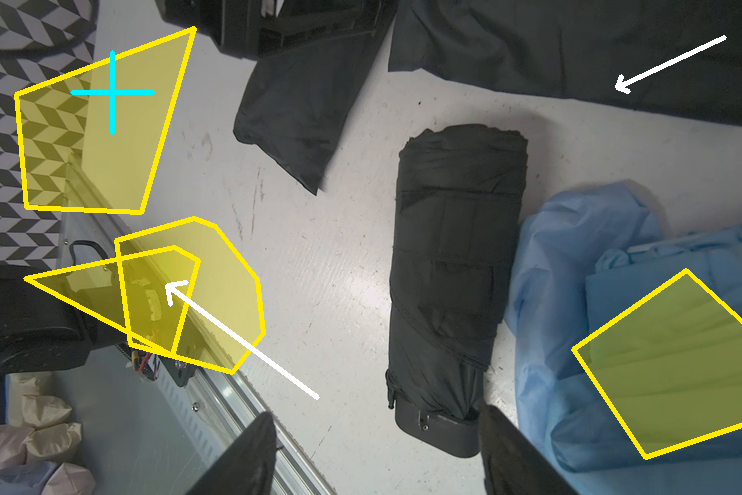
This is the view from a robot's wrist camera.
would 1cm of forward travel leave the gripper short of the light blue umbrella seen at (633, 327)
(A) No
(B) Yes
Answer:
B
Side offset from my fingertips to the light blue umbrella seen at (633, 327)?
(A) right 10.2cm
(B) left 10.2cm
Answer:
A
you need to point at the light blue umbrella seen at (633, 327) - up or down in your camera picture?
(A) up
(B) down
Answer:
A
